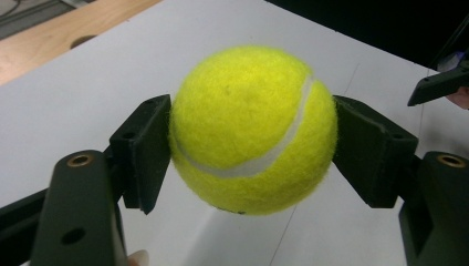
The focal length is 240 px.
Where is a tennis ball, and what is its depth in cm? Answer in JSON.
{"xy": [252, 119], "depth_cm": 7.5}
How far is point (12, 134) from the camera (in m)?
0.201
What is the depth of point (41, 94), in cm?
23.1
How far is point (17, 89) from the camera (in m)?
0.230
